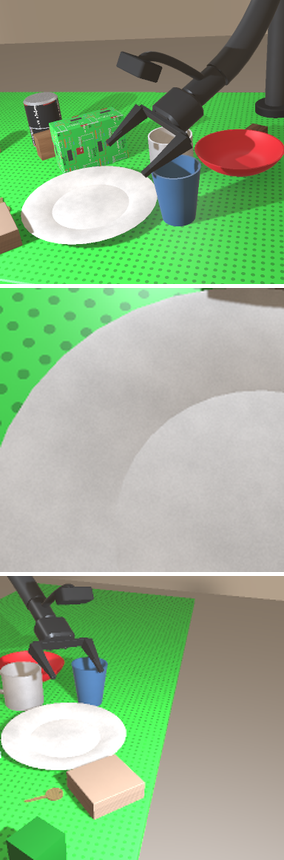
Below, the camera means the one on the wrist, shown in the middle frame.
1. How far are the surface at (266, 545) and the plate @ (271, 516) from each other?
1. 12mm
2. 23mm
1.
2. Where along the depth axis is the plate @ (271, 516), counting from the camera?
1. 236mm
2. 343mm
1.
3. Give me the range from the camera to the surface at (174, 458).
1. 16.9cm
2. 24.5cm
2.
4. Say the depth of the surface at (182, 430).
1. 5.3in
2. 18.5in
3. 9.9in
3.
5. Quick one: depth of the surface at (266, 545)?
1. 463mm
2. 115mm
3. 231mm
3.
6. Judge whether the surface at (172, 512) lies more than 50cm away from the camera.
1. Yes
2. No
2.
